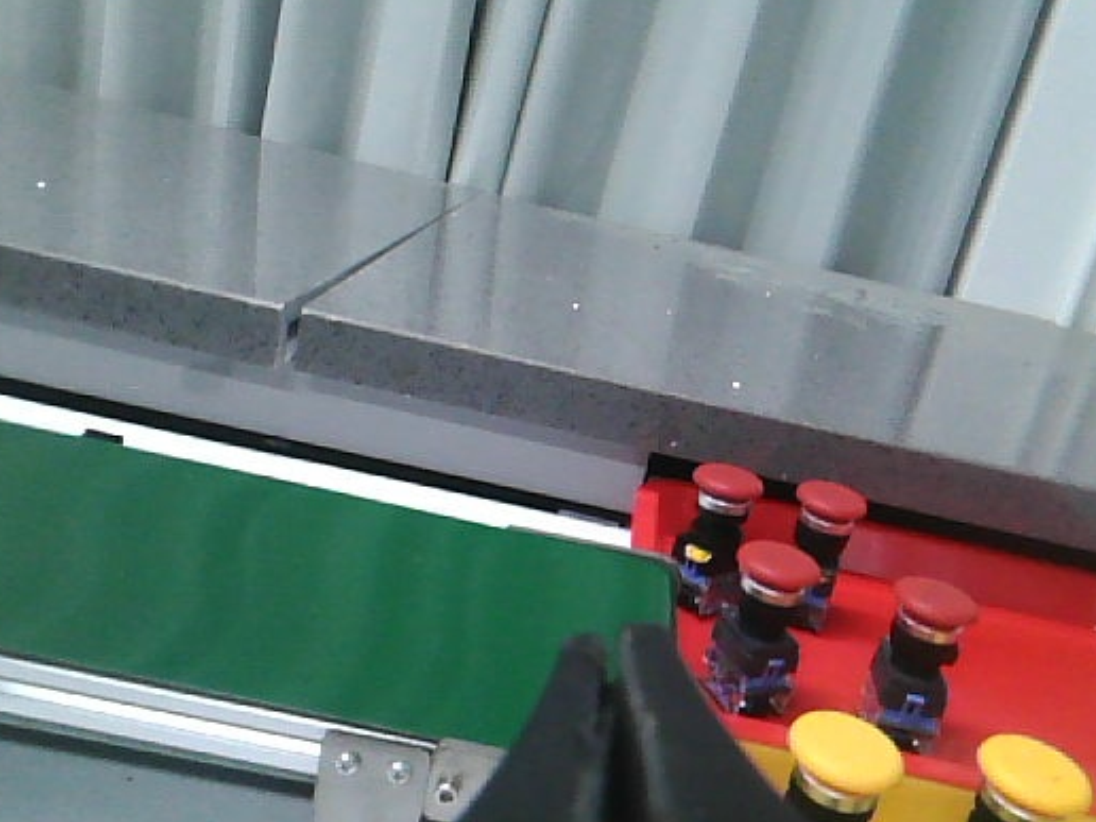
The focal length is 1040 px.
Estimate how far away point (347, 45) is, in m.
1.189
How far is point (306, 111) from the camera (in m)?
1.209
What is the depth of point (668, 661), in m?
0.104
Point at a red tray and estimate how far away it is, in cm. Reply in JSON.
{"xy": [1073, 661], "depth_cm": 60.4}
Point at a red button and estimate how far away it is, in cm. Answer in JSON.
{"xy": [776, 566], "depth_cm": 46.4}
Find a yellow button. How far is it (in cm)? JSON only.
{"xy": [837, 748], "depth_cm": 34.4}
